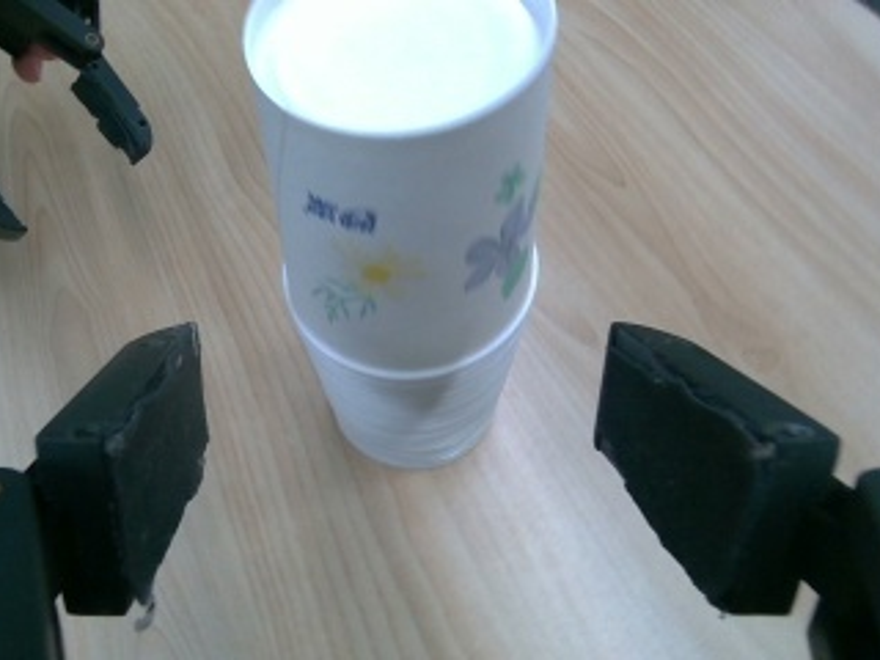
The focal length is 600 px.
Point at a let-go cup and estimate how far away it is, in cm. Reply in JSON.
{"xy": [400, 83], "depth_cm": 10.7}
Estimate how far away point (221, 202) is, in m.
0.326
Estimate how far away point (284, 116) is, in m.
0.107
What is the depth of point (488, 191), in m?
0.115
